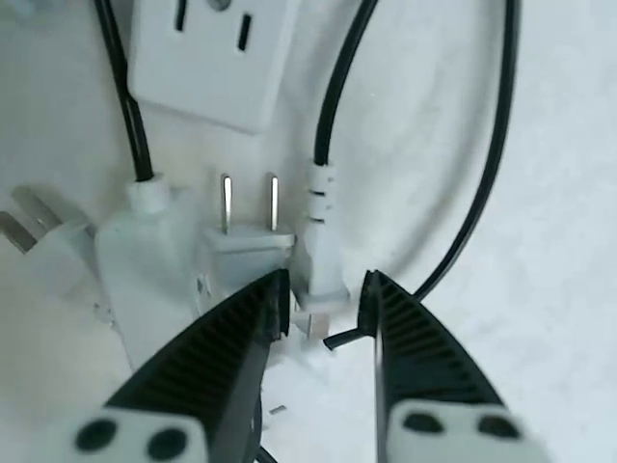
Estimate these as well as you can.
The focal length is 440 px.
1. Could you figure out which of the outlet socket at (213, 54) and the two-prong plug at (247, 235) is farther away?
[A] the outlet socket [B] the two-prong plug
[B]
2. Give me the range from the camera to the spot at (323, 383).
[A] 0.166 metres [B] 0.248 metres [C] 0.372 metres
[A]
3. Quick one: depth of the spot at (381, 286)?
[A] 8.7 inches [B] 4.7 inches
[B]
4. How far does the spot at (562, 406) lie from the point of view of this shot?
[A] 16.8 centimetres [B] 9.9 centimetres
[A]
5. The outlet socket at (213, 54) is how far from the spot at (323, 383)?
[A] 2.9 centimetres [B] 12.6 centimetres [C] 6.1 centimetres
[B]
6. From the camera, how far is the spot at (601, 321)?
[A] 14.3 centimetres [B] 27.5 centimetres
[A]
